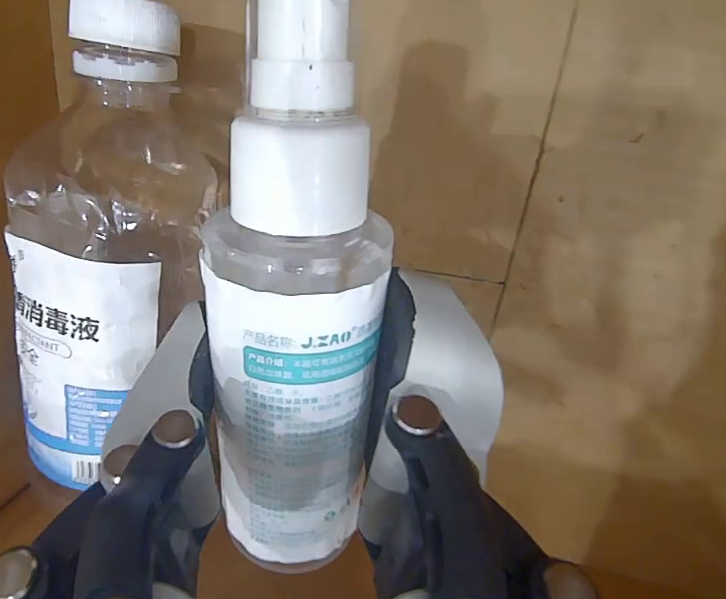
From this vantage point, how far off is the surface at [119, 449] in inches? No need to be exact.
3

Does the surface at [670, 539] appear closer to the camera than the surface at [666, 23] in this picture?
no

Work out how far the surface at [666, 23] is from the surface at [89, 221]. Report lengths in inches. No need to be exact.
6

